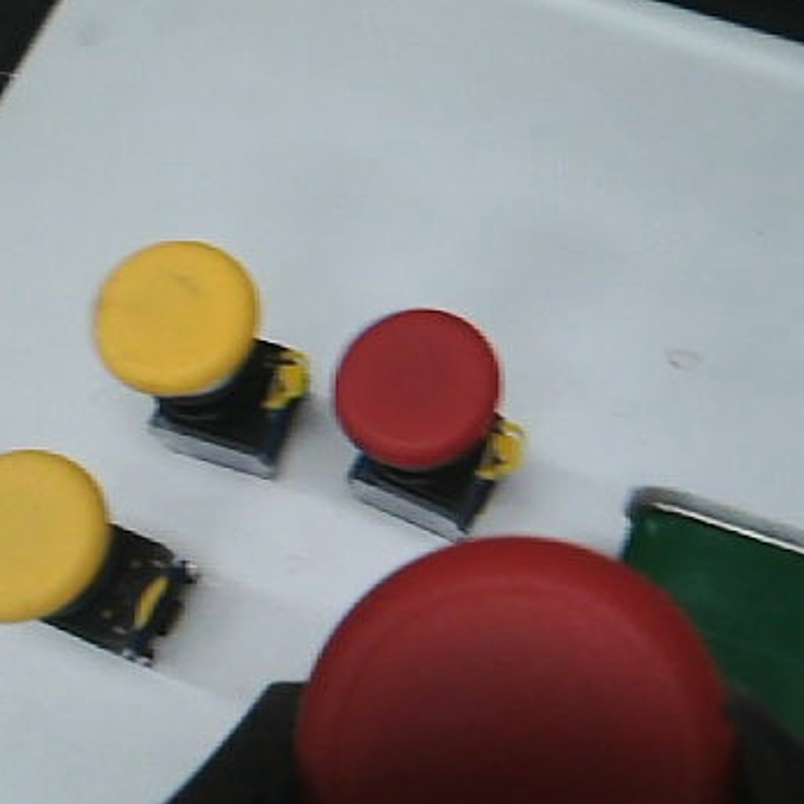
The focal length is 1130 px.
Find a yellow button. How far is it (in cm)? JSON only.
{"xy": [17, 534], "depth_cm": 24.6}
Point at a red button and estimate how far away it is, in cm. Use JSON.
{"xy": [517, 742], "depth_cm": 10.1}
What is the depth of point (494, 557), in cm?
10.8
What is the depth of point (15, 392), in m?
0.337
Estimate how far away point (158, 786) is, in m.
0.304
